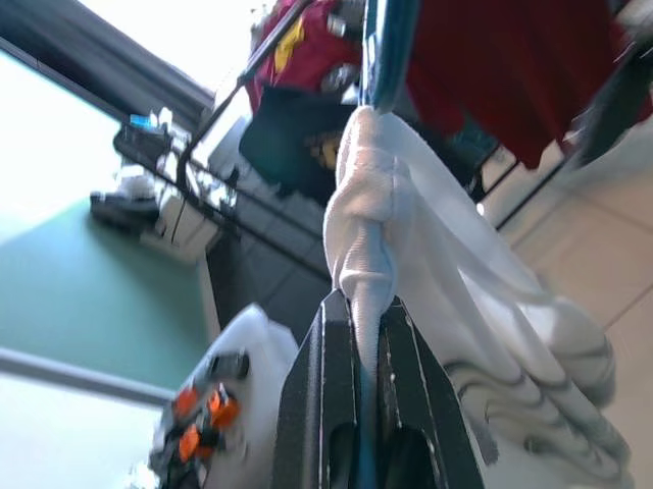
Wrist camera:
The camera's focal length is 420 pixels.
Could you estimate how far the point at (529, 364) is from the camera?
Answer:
Looks like 12.8 centimeters.
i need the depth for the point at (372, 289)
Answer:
I'd say 8.4 centimeters.
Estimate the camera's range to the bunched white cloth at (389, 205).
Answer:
Roughly 9.2 centimeters.
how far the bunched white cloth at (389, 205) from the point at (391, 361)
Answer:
About 3.5 centimeters apart.
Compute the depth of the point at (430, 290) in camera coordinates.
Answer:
Maybe 11.9 centimeters.
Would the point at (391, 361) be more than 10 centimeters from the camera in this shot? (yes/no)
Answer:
No
